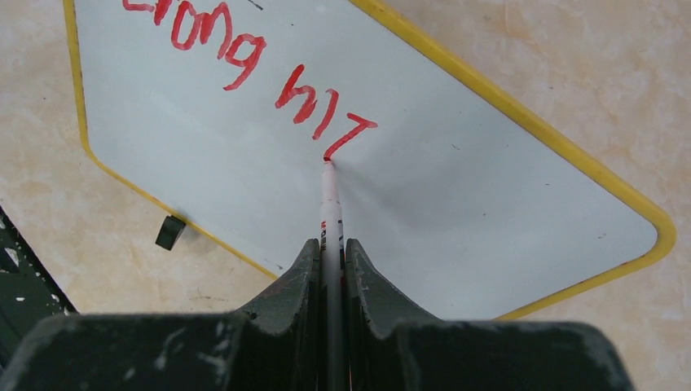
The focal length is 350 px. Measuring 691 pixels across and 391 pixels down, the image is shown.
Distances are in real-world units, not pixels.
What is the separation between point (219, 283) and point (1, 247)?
0.18 meters

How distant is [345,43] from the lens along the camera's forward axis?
0.14m

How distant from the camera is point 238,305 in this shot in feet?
0.99

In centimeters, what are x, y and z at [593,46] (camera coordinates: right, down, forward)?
(23.2, -14.2, 32.5)

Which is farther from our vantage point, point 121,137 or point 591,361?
point 121,137

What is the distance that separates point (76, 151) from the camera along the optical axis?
289mm

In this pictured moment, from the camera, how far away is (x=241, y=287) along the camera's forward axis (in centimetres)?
30.3

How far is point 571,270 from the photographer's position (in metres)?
0.18

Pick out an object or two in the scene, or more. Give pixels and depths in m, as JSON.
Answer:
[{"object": "table", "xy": [570, 65], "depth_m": 0.324}, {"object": "whiteboard", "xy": [244, 179], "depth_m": 0.219}, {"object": "marker", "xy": [329, 199], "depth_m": 0.159}]

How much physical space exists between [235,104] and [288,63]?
0.137ft

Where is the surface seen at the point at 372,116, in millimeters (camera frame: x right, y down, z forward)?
(12, -37, 158)

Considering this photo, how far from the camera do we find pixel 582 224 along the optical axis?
0.16 metres

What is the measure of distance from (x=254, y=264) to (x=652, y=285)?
1.235ft

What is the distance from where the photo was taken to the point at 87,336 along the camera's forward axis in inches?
1.26

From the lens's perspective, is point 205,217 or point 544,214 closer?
point 544,214

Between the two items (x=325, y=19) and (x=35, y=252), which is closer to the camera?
(x=325, y=19)

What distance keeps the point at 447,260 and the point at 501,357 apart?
0.18 metres

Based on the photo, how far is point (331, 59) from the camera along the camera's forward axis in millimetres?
146
